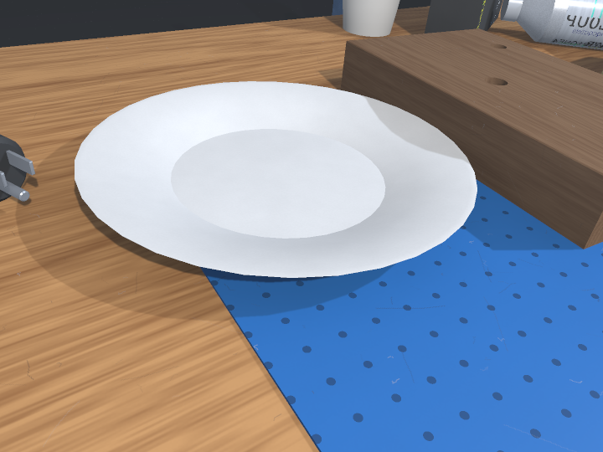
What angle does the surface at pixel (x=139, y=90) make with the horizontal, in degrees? 0
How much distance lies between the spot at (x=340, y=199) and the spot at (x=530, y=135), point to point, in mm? 96
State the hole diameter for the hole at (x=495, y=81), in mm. 14
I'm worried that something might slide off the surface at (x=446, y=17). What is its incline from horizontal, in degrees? 90
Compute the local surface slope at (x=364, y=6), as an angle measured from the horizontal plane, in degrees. 83
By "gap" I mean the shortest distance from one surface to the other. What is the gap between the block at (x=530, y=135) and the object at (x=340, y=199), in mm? 7
